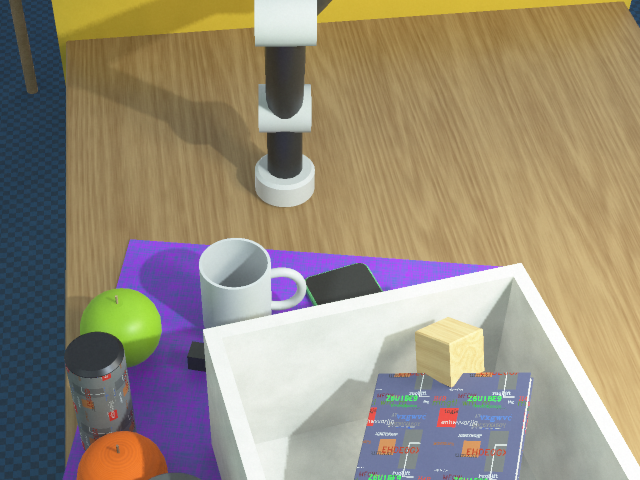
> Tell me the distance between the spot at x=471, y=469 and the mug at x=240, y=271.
383 millimeters
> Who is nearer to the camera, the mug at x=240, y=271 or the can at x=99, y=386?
the can
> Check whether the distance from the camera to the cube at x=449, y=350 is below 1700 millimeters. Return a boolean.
true
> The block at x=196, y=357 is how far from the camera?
1184 millimeters
